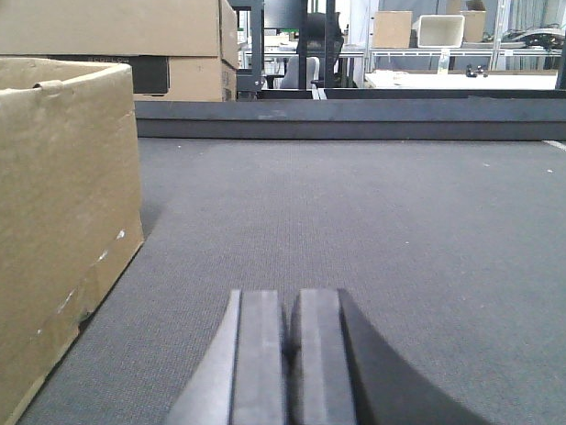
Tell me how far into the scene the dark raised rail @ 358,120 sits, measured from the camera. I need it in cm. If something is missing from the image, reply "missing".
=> About 93.5 centimeters
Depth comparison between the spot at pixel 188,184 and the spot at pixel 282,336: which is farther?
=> The spot at pixel 188,184
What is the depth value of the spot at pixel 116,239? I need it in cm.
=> About 43.2 centimeters
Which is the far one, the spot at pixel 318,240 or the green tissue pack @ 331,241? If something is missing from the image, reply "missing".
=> missing
